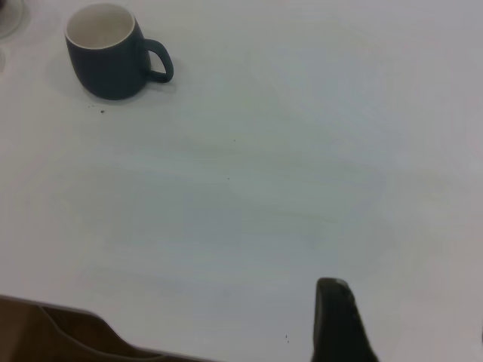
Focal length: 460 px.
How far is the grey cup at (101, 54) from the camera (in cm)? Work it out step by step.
Physical size: about 9.4 cm
Opposite edges: (72, 66), (143, 37)
Apparent size = sqrt((143 - 72)^2 + (66 - 37)^2) = 77 px
Depth = focal length * physical size / apparent size = 460 * 9.4 / 77 = 56.2 cm
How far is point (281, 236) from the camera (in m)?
0.494
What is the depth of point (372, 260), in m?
0.479
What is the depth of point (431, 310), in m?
0.454
